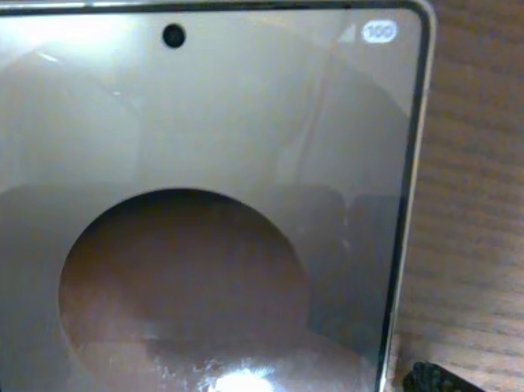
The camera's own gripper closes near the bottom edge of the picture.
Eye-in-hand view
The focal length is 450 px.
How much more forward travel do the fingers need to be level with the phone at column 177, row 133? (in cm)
0.7 centimetres

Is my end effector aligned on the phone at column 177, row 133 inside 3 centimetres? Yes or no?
No

